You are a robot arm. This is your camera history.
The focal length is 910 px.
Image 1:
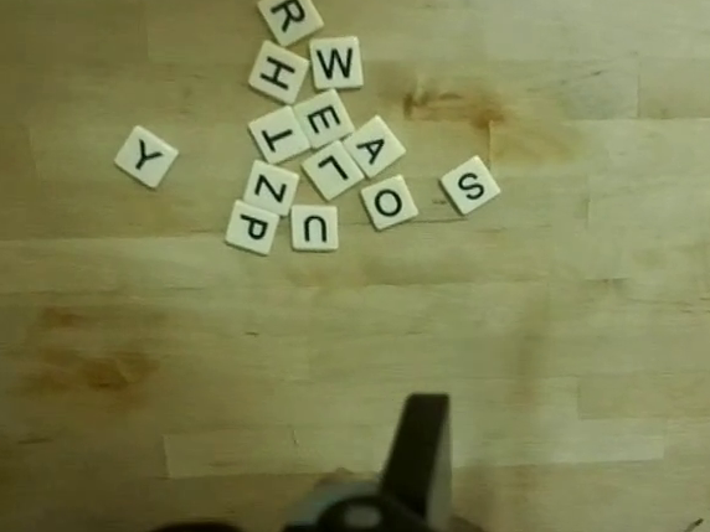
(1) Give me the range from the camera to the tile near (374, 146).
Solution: I'd estimate 37.5 centimetres.
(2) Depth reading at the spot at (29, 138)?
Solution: 39.2 centimetres.
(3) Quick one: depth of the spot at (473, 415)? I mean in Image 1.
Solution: 41.6 centimetres.
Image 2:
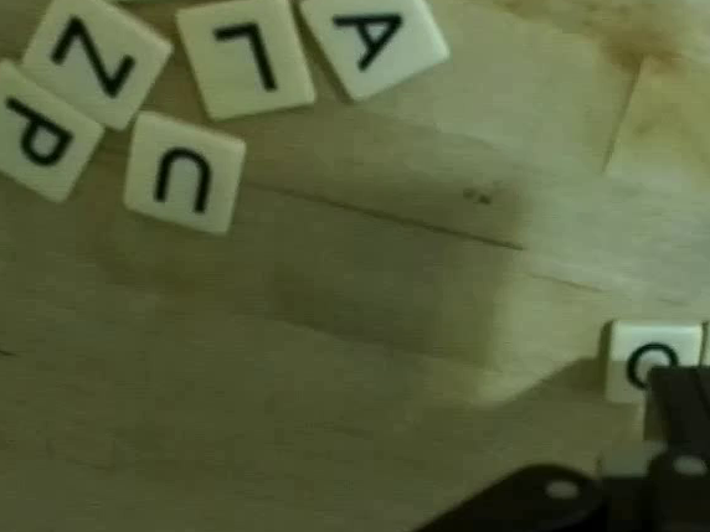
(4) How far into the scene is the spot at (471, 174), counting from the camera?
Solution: Somewhere near 16.9 centimetres.
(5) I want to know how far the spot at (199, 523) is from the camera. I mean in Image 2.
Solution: Maybe 21.4 centimetres.
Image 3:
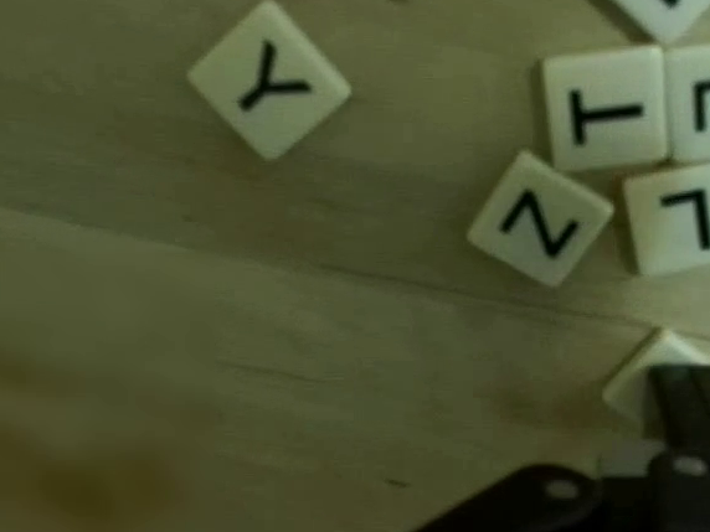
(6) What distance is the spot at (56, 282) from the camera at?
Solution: Its depth is about 18.0 centimetres.
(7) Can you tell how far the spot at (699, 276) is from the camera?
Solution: Approximately 15.5 centimetres.
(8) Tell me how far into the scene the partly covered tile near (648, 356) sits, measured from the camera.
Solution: Roughly 16.4 centimetres from the viewpoint.
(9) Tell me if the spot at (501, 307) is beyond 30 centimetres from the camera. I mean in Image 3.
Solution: No
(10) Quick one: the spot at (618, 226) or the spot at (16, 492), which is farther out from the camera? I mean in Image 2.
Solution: Probably the spot at (16, 492).
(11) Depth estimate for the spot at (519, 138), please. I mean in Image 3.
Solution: Approximately 15.0 centimetres.
